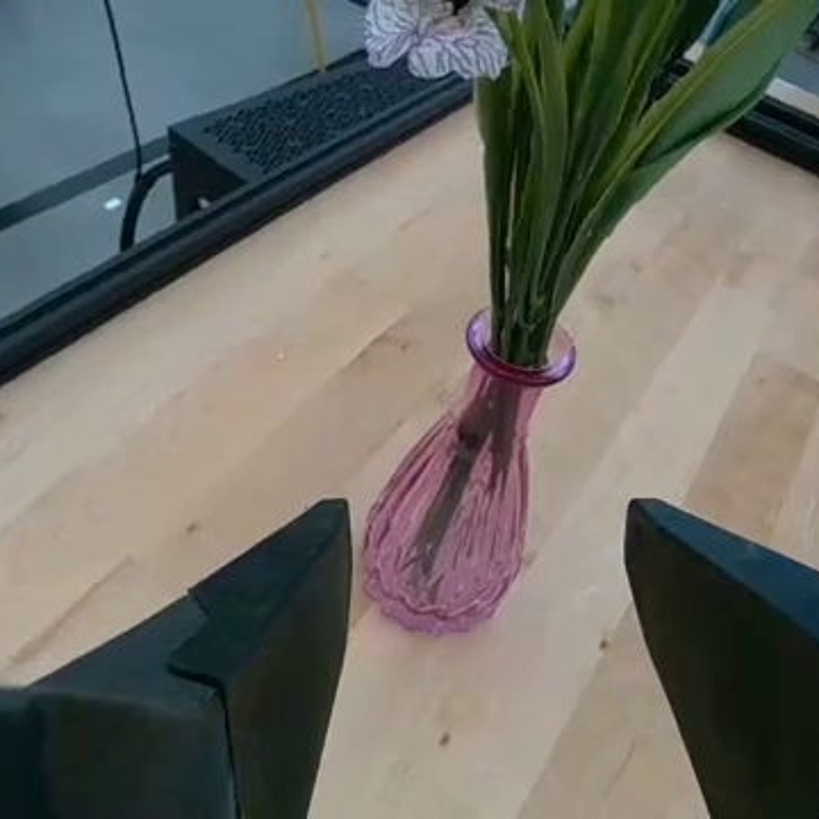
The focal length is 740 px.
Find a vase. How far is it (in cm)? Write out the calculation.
Position in the image: (460, 501)
Opposite edges: (405, 458), (527, 493)
Size in pixels = √((527 - 405)² + (493 - 458)²) = 127 px
Real size ≈ 5.0 cm
Distance = focal length · real size / size in pixels = 740 · 5.0 / 127 = 29.1 cm
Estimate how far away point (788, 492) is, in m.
0.41
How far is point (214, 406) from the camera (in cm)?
38.3
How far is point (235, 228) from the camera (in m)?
0.47
